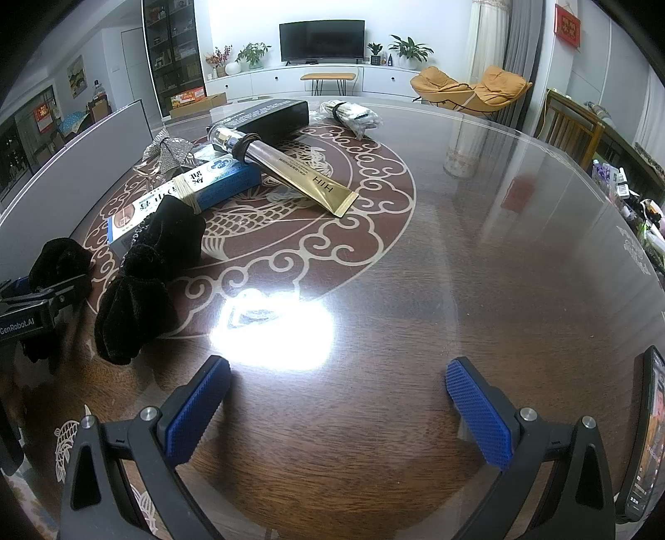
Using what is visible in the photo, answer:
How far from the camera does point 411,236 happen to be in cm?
14.7

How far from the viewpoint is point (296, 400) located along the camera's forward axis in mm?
93

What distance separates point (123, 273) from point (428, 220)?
0.587 ft

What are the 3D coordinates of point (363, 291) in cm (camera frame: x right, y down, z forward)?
(1.4, 0.3, 12.3)

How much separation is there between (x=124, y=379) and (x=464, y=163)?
324 mm

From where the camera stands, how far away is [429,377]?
0.319 ft

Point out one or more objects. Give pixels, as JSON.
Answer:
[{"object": "phone", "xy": [644, 435]}, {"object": "clear cap", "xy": [221, 136]}]

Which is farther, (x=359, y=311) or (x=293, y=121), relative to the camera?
(x=293, y=121)

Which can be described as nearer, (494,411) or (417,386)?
(494,411)

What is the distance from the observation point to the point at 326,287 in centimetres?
12.5

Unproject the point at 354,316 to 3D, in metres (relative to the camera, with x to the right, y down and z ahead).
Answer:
(0.009, 0.014, 0.115)

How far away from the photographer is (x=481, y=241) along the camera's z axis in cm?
14.6

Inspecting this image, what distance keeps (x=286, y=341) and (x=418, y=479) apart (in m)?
0.081

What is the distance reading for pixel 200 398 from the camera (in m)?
0.073

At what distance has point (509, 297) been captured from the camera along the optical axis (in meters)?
0.120

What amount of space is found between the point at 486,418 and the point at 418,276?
81 mm

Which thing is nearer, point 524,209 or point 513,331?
point 513,331

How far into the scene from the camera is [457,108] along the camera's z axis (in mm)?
1341
